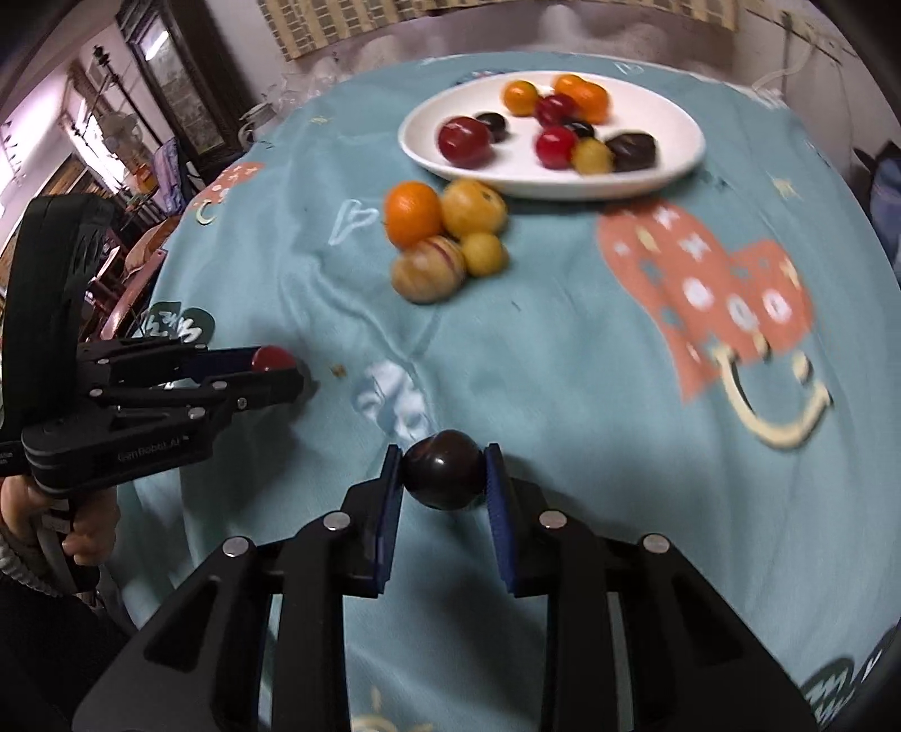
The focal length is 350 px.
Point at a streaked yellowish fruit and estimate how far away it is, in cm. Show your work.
Position in the image: (429, 270)
Edges: (394, 289), (462, 255)
Size in pixels = sqrt((462 - 394)**2 + (289 - 255)**2) = 76 px
Physical size ~ 3.9 cm
Distance from the camera = focal length * physical size / size in pixels = 350 * 3.9 / 76 = 18.0 cm
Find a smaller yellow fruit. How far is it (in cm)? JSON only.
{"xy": [486, 258], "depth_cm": 17.8}
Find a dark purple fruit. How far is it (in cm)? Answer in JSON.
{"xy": [495, 123], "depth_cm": 23.2}
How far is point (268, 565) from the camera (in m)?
0.061
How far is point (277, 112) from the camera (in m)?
0.786
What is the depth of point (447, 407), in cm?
15.9
